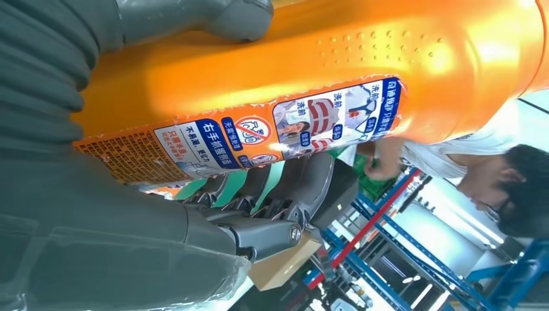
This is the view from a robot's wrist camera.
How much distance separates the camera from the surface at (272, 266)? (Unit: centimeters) 79.8 centimeters
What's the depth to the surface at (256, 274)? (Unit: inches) 31.4 inches
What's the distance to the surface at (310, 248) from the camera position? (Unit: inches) 33.3 inches
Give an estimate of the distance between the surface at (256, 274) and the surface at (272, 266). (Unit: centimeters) 5.2 centimeters
